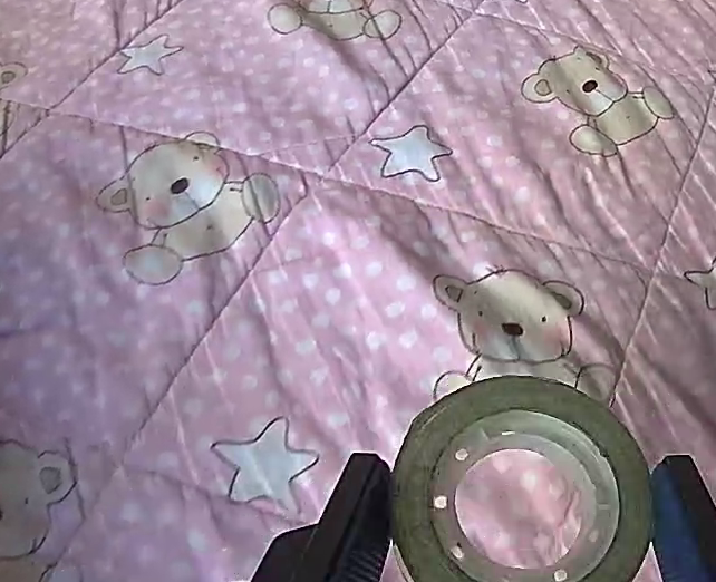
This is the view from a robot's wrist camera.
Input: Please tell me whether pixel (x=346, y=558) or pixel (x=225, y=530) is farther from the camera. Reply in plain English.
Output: I think pixel (x=225, y=530).
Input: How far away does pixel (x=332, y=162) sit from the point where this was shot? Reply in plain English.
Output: Depth: 25.2 cm.
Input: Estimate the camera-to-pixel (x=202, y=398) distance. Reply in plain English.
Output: Close to 20.2 cm.
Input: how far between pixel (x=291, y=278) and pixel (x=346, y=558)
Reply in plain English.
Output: I get 14.0 cm.
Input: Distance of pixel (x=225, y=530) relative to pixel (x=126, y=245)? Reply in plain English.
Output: Roughly 10.2 cm.
